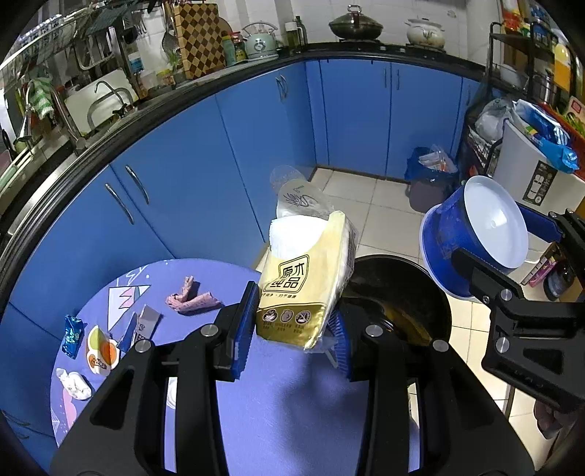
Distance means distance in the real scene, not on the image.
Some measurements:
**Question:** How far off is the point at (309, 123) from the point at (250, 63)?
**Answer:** roughly 51.7 centimetres

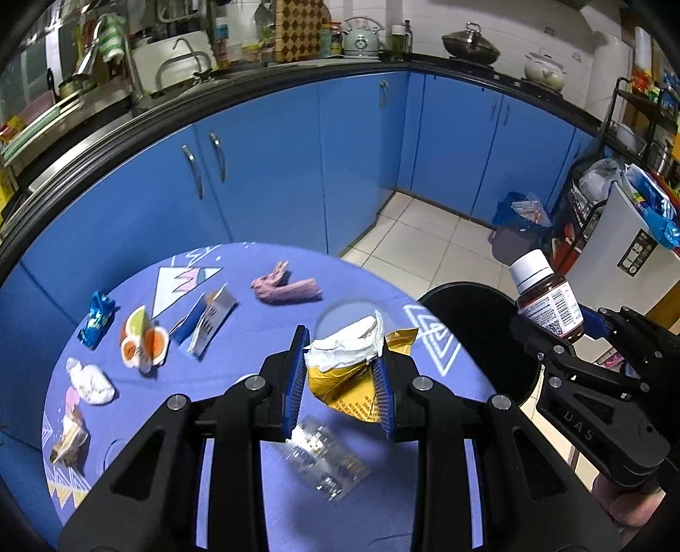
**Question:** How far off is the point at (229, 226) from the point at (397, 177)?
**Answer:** roughly 111.5 centimetres

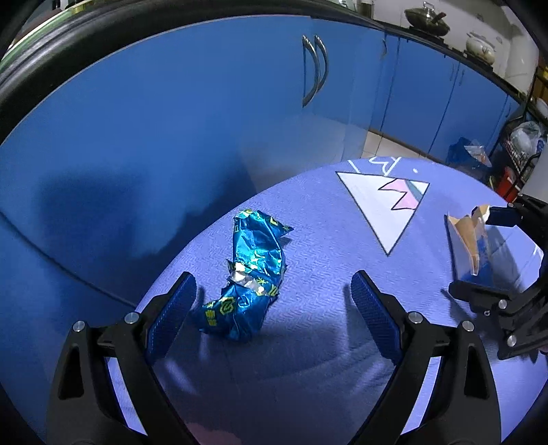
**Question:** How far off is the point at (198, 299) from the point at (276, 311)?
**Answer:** roughly 5.2 centimetres

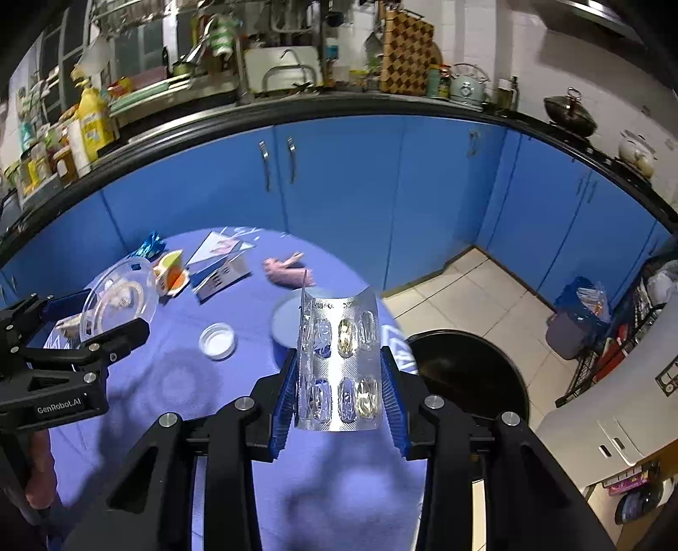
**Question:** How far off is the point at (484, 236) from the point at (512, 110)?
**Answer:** roughly 85.3 centimetres

